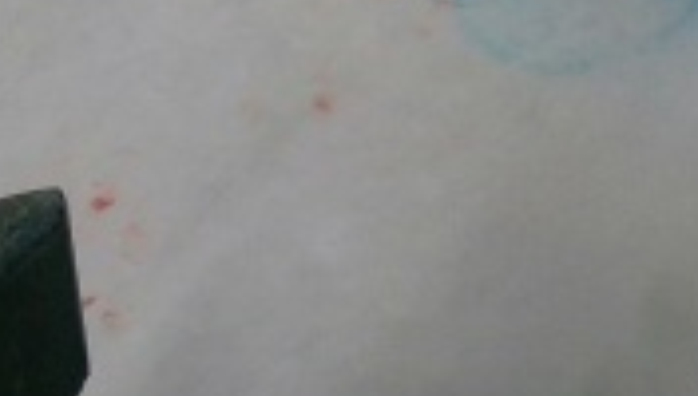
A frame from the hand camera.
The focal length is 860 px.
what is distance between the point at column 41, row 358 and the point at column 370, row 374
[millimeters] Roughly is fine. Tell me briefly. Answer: About 53 mm apart.
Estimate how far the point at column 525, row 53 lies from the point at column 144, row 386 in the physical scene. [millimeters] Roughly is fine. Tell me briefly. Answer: 87 mm
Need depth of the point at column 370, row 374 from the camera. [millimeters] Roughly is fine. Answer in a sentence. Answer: I'd say 129 mm.
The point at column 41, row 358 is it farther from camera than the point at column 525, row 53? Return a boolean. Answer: false
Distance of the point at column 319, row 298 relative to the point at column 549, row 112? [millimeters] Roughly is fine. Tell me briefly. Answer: 50 mm or so.
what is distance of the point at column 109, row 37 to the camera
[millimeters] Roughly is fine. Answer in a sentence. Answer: I'd estimate 187 mm.
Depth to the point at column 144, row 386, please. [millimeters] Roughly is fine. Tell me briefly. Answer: Estimated at 138 mm.
